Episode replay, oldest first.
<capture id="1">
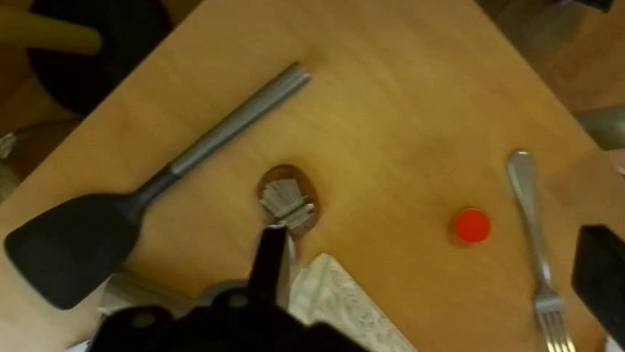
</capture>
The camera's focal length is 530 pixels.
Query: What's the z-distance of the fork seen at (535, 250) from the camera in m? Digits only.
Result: 0.5
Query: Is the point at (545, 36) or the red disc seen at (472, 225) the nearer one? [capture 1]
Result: red disc seen at (472, 225)
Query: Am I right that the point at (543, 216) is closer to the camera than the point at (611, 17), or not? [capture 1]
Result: Yes
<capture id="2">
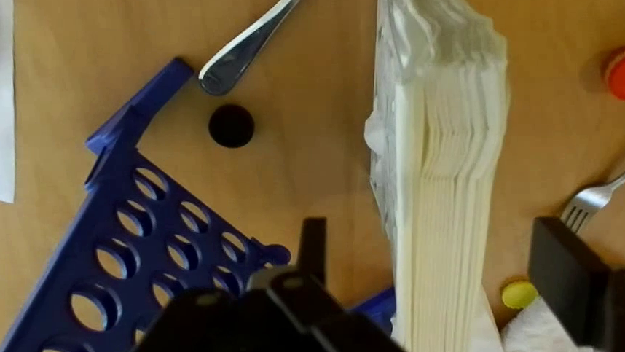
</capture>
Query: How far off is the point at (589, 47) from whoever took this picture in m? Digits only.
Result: 0.3
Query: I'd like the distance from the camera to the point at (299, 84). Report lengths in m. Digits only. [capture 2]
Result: 0.4
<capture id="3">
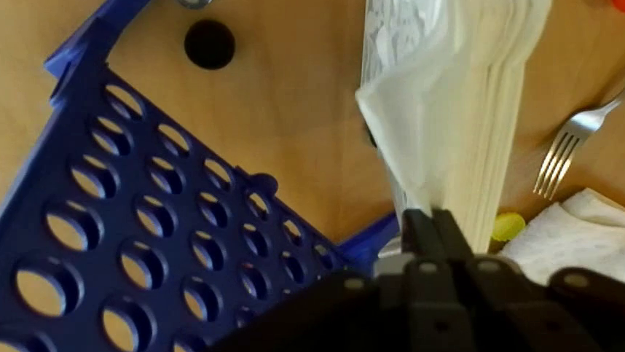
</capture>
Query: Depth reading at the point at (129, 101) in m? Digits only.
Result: 0.3
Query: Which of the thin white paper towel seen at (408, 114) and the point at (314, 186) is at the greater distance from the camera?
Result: point at (314, 186)
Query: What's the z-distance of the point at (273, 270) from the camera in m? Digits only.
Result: 0.3
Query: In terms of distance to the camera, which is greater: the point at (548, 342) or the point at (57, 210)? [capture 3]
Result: point at (57, 210)
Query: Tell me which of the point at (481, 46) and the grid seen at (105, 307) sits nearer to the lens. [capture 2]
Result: point at (481, 46)
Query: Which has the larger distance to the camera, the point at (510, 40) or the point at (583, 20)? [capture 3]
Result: point at (583, 20)
